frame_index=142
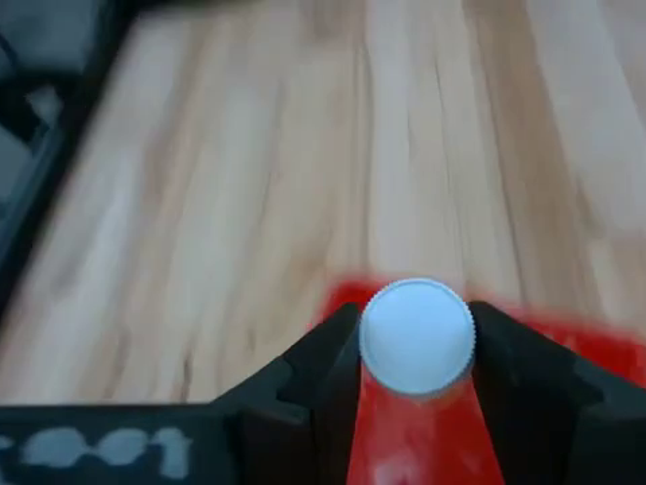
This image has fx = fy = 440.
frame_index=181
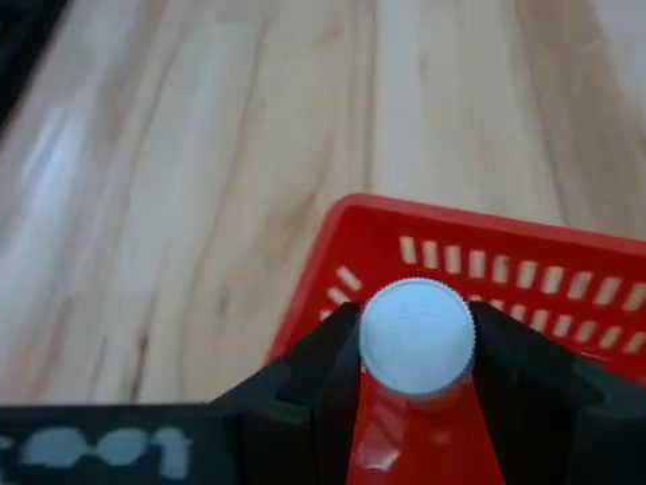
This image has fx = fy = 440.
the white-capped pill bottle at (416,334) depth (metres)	0.096
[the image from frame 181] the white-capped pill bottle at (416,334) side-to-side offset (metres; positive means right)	-0.002
